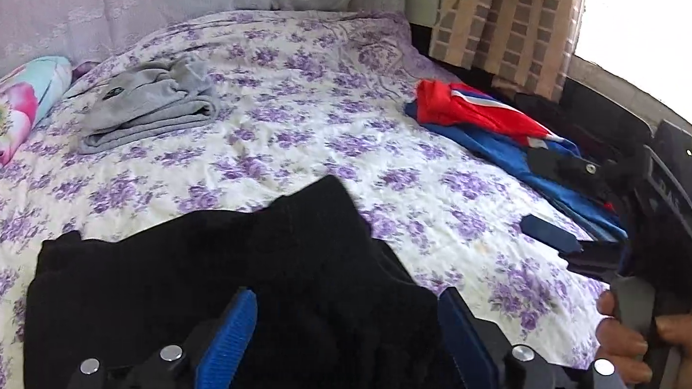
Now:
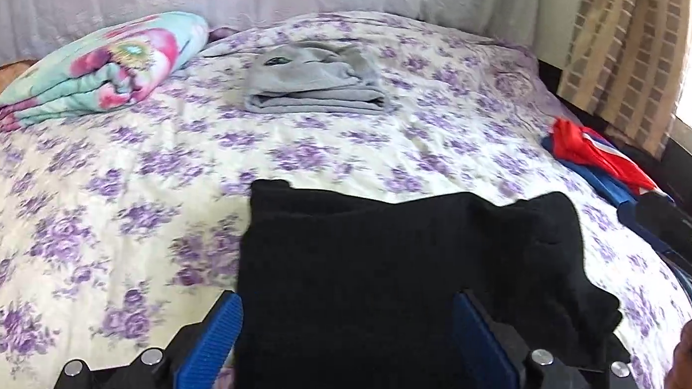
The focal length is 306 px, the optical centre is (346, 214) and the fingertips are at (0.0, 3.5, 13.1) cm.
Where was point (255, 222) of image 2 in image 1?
[34, 285]
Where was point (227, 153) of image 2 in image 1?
[58, 206]
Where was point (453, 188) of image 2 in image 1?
[257, 192]
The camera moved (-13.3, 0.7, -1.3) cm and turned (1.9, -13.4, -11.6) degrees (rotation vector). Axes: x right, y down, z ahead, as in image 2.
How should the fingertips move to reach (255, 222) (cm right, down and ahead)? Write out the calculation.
In image 1: (34, 285)
Lens distortion: too large to triangulate
Depth by eye ≈ 18.8 cm
Right of the camera ≈ -5.8 cm
Down from the camera ≈ 0.5 cm
From the fingertips = (right, down, depth) - fingertips = (-5.8, 0.5, 18.8) - (0.0, 3.5, 13.1) = (-5.8, -3.0, 5.7) cm
If I closed now, would that point be between the fingertips? no
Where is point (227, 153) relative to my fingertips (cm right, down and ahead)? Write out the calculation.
In image 1: (58, 206)
Lens distortion: too large to triangulate
Depth by eye ≈ 32.4 cm
Right of the camera ≈ -13.6 cm
Down from the camera ≈ -6.9 cm
From the fingertips = (right, down, depth) - fingertips = (-13.6, -6.9, 32.4) - (0.0, 3.5, 13.1) = (-13.6, -10.4, 19.3) cm
If I closed now, would that point be between the fingertips? no
